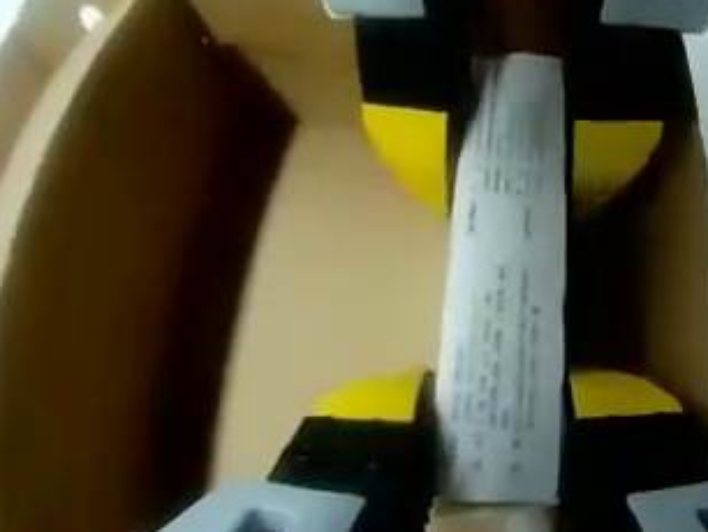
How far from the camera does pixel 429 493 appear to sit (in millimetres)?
95

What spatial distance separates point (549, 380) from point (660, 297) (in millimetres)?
32

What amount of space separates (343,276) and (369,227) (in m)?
0.020

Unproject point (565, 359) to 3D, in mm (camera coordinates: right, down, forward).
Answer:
(46, 23, 103)

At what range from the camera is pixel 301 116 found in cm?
19.1

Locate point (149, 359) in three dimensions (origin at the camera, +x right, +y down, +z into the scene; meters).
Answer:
(-0.070, 0.034, 0.154)

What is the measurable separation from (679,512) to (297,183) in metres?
0.167

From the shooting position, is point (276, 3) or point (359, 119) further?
point (359, 119)

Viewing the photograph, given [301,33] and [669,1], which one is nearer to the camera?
[669,1]

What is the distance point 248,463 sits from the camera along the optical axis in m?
0.162

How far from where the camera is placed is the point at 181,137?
0.154m

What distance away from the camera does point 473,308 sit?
4.34 inches

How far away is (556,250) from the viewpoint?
0.360 feet

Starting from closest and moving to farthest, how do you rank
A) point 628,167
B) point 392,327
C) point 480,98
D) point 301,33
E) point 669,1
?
point 669,1 → point 628,167 → point 480,98 → point 301,33 → point 392,327

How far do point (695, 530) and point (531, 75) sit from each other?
0.113 metres

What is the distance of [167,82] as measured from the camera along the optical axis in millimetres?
141

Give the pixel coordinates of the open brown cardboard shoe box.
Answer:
(63,366)

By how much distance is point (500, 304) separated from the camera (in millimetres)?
109
